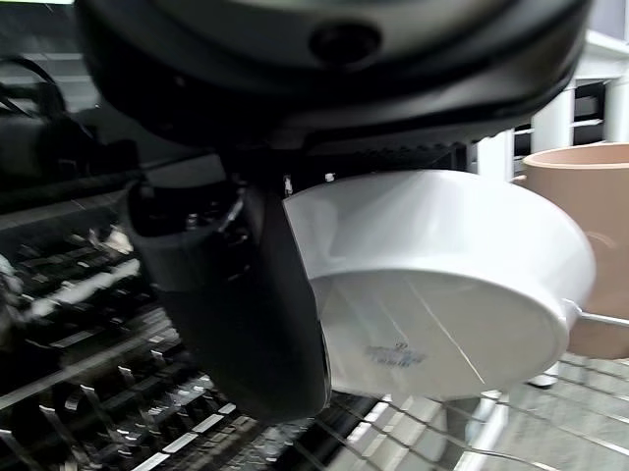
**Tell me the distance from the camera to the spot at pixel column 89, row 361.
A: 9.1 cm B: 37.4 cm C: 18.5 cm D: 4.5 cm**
C

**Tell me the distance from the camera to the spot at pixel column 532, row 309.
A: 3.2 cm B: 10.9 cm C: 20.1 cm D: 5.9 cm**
B

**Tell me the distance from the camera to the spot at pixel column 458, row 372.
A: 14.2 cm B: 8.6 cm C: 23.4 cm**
A

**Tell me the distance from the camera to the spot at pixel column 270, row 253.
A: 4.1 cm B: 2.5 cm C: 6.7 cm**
C

